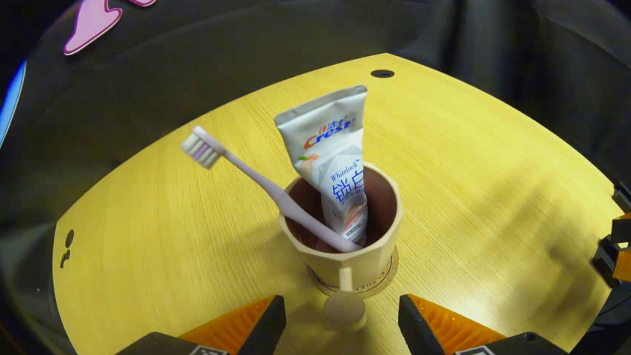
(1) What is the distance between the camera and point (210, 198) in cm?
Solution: Point (210, 198) sits about 31.1 cm away.
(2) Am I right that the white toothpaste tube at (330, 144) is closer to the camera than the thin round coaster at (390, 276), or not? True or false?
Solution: True.
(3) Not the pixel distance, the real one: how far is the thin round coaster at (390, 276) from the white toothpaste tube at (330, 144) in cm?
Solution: Just about 15.9 cm.
